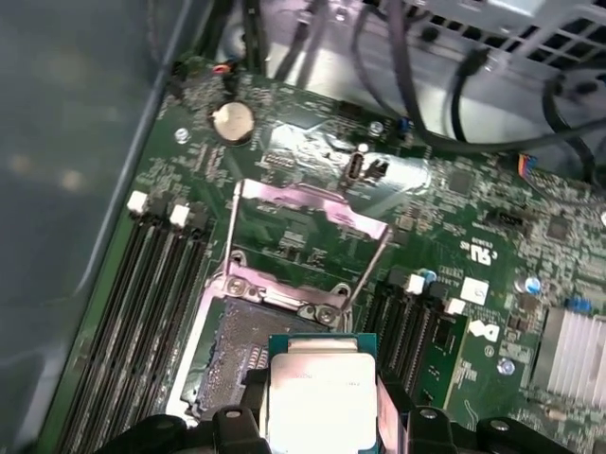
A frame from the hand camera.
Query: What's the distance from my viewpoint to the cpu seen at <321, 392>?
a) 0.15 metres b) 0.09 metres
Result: a)
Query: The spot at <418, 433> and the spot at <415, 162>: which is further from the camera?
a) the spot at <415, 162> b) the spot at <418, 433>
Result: a)
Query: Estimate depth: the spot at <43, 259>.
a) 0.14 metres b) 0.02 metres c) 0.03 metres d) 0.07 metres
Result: a)
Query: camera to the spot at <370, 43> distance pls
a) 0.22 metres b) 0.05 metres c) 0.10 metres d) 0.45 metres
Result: a)
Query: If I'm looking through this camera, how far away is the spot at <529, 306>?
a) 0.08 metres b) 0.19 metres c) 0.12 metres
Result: b)
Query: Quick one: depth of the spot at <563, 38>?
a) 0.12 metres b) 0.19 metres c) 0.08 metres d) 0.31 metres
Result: b)
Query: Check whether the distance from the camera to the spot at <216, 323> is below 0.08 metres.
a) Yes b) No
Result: b)
